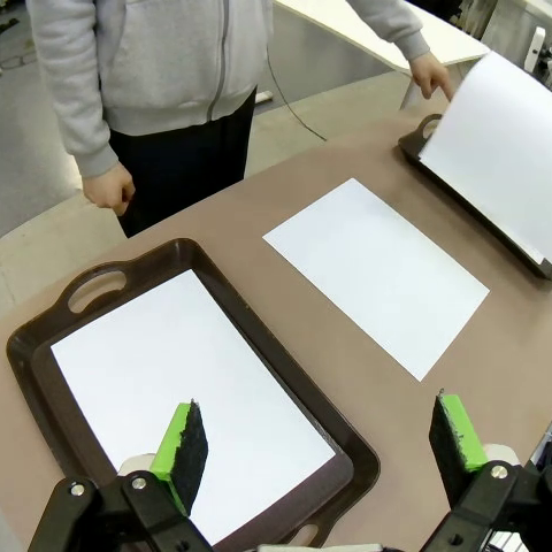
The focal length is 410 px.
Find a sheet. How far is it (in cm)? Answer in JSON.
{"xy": [366, 258], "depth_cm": 60.5}
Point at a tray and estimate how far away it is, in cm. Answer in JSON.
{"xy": [316, 503], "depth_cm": 40.8}
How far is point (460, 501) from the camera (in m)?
0.080
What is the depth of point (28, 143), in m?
1.802
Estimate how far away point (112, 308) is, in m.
0.484
